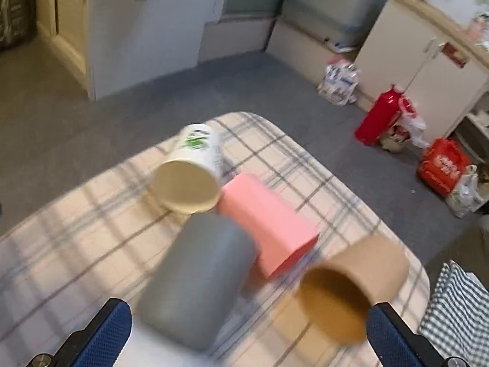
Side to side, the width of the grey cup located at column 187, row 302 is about 6.4 cm.
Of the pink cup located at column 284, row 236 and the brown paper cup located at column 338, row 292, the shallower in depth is the pink cup.
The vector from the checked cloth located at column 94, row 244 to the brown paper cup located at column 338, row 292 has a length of 25.8 cm.
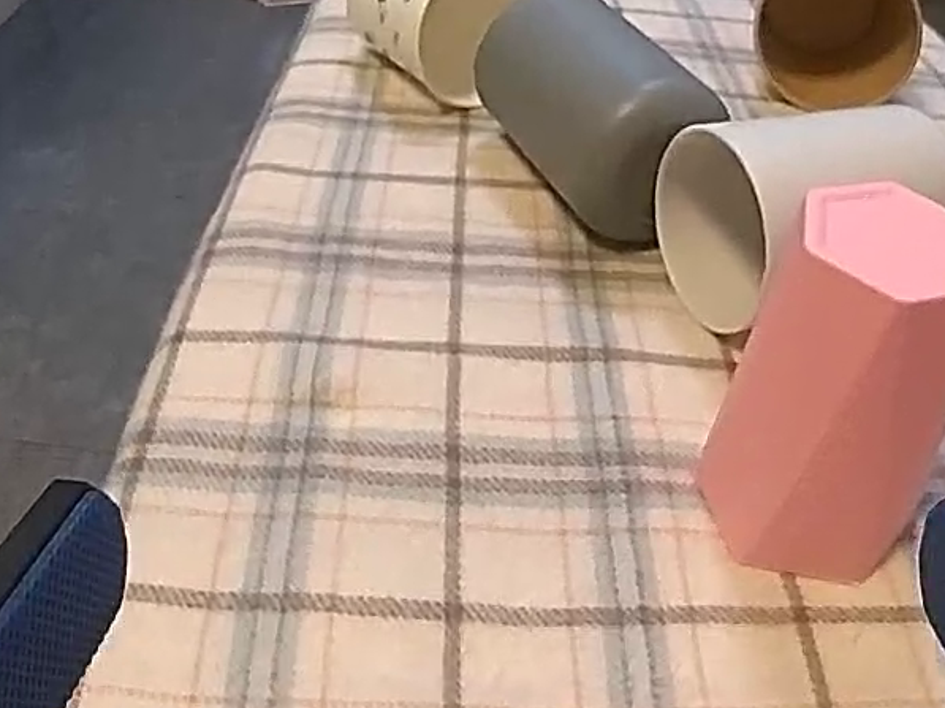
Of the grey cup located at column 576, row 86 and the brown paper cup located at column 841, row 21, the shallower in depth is the grey cup.
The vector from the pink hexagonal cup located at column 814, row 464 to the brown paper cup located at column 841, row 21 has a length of 36.6 cm.
